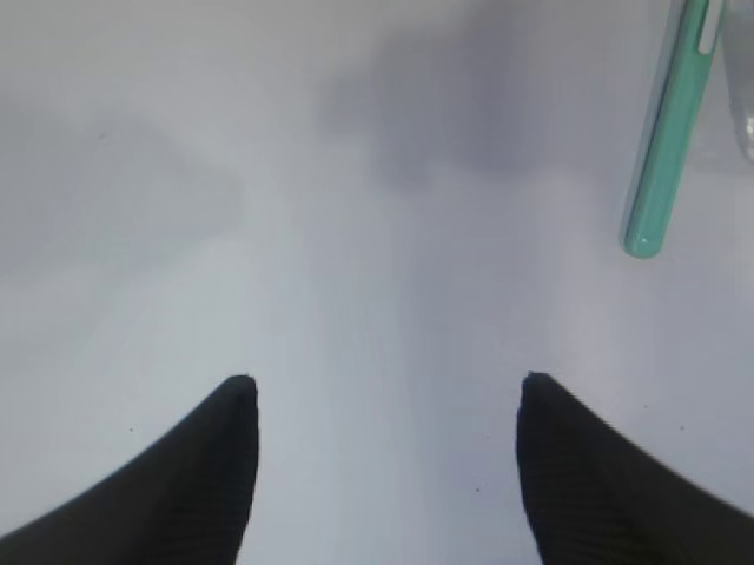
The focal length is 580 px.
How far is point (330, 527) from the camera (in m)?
0.271
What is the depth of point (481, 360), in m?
0.270
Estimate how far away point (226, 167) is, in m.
0.248
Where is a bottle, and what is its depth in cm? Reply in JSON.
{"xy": [739, 20], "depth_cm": 26.5}
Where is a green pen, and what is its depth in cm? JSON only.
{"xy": [695, 44], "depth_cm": 25.3}
